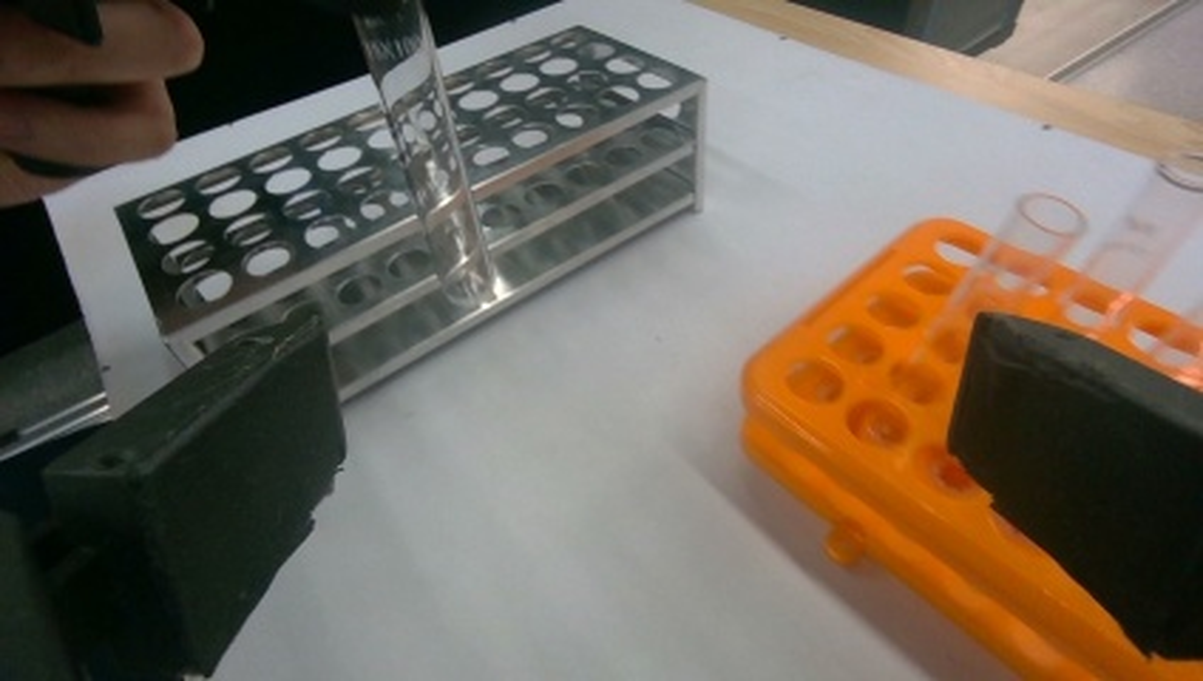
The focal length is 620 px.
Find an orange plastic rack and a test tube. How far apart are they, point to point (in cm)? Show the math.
Orange plastic rack: at (849, 407), depth ≈ 18.7 cm
Test tube: at (1141, 242), depth ≈ 16.0 cm
Difference across the image ≈ 8.1 cm
Depth difference = 18.7 − 16.0 = 2.7 cm
Distance = √(difference across the image² + depth difference²) = √(8.1² + 2.7²) = 8.5 cm
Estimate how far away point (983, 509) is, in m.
0.161
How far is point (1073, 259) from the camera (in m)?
0.287
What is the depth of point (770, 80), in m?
0.429
